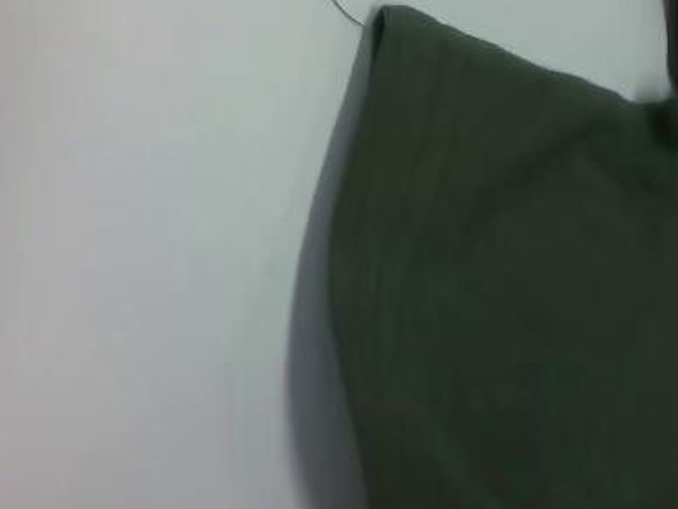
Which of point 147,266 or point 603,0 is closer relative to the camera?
point 147,266

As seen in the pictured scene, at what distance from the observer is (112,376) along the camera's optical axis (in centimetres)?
18.9

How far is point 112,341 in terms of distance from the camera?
0.189 m

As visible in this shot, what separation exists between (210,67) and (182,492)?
0.079 meters

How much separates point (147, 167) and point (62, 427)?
48mm

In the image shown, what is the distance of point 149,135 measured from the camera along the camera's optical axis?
0.644ft

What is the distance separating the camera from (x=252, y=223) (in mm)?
207

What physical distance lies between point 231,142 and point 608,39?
0.363ft

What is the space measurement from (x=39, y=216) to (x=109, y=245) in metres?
0.013

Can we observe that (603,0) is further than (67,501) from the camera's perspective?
Yes

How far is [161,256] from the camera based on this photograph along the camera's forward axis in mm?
195

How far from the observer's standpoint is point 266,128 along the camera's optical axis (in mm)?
210

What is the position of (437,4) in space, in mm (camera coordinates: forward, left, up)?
(236, -22, 56)

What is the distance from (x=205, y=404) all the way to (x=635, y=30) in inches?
5.91

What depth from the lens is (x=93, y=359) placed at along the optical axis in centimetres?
18.7

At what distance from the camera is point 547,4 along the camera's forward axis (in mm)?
253

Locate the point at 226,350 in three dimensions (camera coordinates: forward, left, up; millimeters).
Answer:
(201, 21, -18)

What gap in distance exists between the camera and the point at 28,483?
181 mm

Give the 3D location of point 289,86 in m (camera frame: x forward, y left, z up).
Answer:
(0.214, 0.010, 0.034)

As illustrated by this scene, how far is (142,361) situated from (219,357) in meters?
0.015
